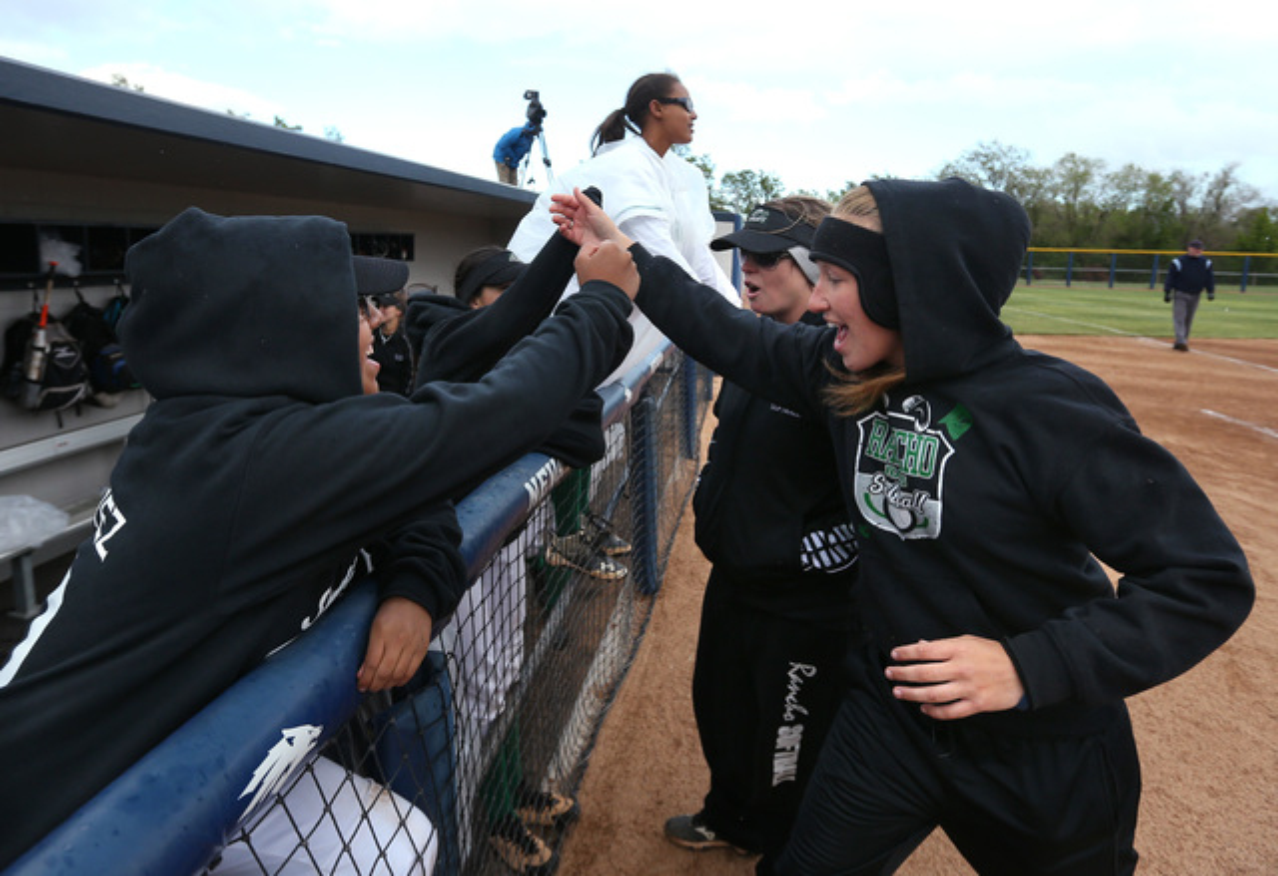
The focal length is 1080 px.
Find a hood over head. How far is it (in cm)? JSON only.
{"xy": [244, 308], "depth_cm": 148.8}
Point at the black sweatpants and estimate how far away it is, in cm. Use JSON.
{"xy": [761, 713], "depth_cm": 247.1}
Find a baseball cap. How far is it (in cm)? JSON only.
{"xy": [767, 234], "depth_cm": 246.9}
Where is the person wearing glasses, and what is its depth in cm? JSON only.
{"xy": [767, 573], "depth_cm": 238.3}
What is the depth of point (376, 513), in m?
1.457
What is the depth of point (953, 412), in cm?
185.6
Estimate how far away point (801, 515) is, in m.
2.369
